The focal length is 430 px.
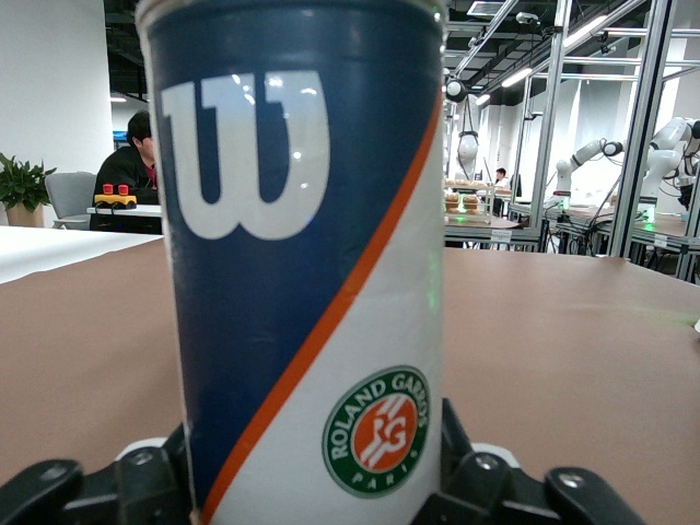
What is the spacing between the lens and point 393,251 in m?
0.083

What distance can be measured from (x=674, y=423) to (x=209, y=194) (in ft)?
1.299

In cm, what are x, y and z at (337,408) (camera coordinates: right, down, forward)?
(-0.3, 2.8, 8.4)

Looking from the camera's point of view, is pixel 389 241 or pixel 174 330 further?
pixel 174 330

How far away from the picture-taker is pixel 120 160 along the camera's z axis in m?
2.301

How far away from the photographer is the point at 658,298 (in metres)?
0.709

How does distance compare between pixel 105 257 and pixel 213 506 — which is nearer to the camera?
pixel 213 506

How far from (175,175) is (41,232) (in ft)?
4.303

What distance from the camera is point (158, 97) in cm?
8.3

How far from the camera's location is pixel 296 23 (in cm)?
7.1

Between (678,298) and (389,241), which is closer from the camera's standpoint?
(389,241)

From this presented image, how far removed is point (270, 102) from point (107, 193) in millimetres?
2143

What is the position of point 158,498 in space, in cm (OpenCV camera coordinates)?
(-4.1, 4.8, 8.7)

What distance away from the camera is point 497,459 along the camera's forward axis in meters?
0.112

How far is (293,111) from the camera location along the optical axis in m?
0.073

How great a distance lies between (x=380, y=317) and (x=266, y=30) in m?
0.055

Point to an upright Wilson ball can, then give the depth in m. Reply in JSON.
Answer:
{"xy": [301, 263], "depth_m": 0.078}

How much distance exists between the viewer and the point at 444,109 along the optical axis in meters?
0.091
